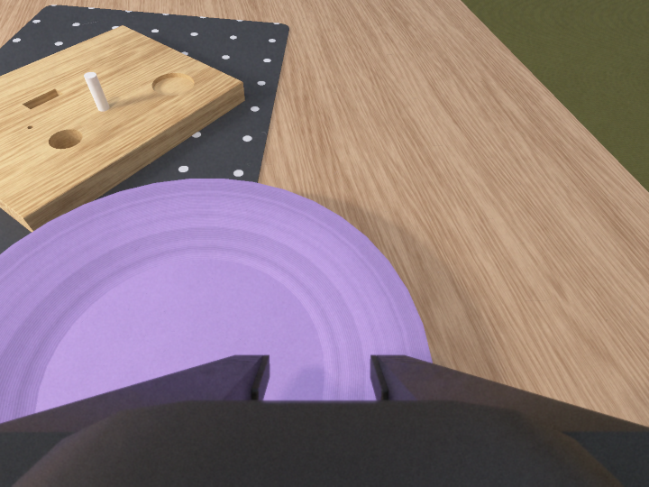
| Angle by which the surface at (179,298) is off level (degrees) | 0 |
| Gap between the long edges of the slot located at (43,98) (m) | 0.01 |
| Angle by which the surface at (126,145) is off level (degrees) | 0 |
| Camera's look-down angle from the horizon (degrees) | 52 |
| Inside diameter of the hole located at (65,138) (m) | 0.02 |
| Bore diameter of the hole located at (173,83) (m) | 0.03 |
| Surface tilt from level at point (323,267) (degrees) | 23 |
